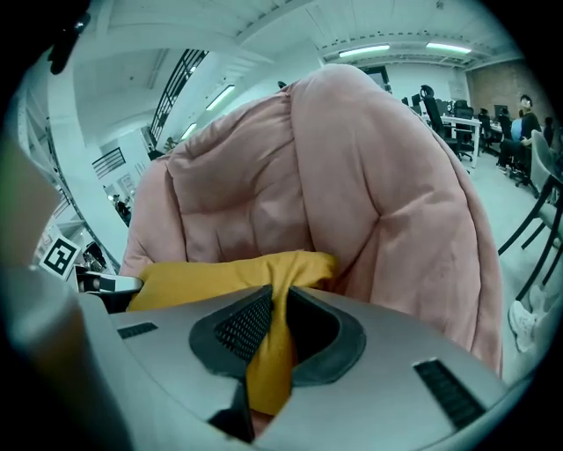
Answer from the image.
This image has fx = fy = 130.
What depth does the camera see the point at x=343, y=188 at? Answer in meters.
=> 0.134 m
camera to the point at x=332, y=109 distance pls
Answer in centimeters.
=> 13.2 cm
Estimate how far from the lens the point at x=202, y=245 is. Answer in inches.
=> 11.5 in
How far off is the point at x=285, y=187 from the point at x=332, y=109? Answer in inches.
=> 5.6 in
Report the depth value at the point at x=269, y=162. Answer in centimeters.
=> 23.5 cm
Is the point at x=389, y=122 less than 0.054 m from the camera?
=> no
